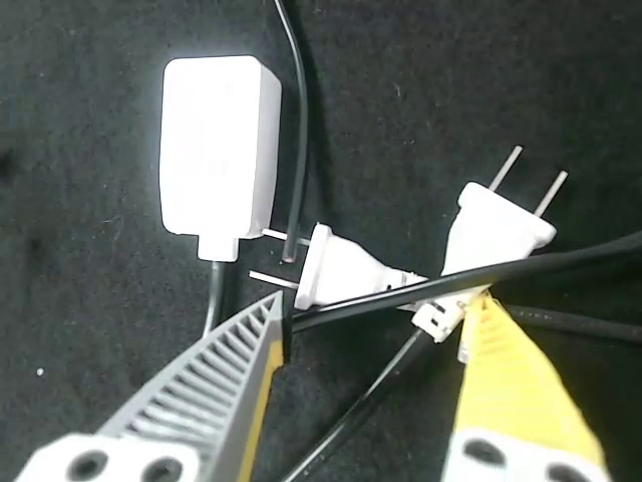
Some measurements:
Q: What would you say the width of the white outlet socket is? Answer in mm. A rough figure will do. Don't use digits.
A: thirty-four millimetres
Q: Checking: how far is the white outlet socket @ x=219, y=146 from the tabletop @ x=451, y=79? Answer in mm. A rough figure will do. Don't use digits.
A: sixty-eight millimetres
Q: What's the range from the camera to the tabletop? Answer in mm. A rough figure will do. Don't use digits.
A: one hundred thirty millimetres
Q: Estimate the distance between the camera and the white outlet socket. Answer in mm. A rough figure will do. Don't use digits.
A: one hundred twenty-six millimetres
